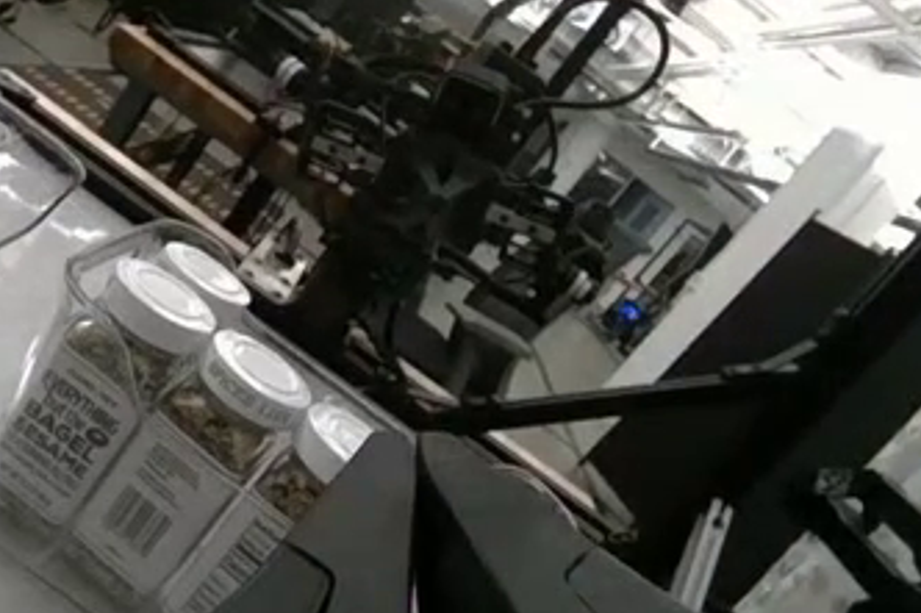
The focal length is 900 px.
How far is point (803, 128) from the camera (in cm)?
454.0
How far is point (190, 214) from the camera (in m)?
0.839
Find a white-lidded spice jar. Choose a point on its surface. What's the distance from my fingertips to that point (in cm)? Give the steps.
Where the fingertips would meet: pixel (419, 478), depth ≈ 11.0 cm
White-lidded spice jar: pixel (123, 345), depth ≈ 33.6 cm
Forward = object depth − fingertip depth = 33.6 − 11.0 = 22.6 cm
Right of the fingertips ≈ -8.9 cm
Down from the fingertips ≈ -1.0 cm
Total distance = √(forward² + right² + down²) = √(22.6² + (-8.9)² + (-1.0)²) = 24.3 cm
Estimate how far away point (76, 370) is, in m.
0.343
